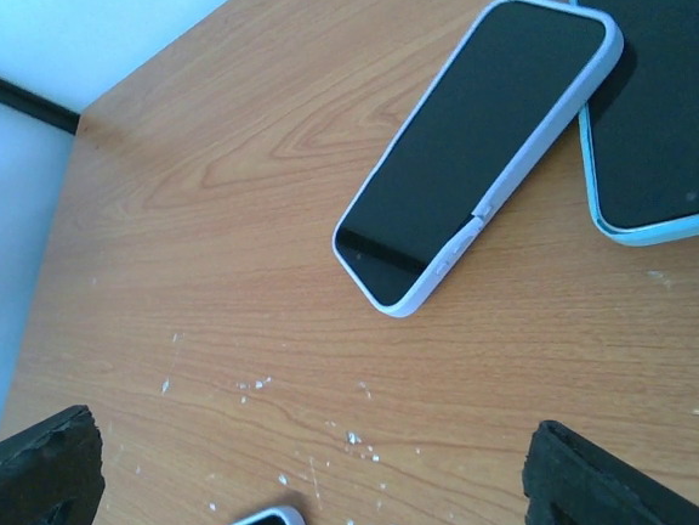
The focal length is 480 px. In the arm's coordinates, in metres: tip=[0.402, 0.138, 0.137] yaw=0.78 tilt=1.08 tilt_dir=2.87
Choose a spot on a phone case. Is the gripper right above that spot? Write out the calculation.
Phone case: at (600, 65)
Going straight down, the gripper lands at: (542, 449)
Gap right in the image ≈ 0.055 m
Gap up in the image ≈ 0.133 m
Image right, in the arm's axes = (cos(yaw), sin(yaw)) = (cos(0.78), sin(0.78)) = (0.711, 0.703)
Image up, in the arm's axes = (-sin(yaw), cos(yaw)) = (-0.703, 0.711)
Move = gap right × image right + gap up × image up = 0.055 × (0.711, 0.703) + 0.133 × (-0.703, 0.711) = (-0.054, 0.133) m
New position = tip + move = (0.402, 0.138) + (-0.054, 0.133) = (0.348, 0.271) m
Length of the move = √((-0.054)² + 0.133²) = 0.144 m
Lined up (within 0.02 m)? 0.144 ≥ 0.02, so no
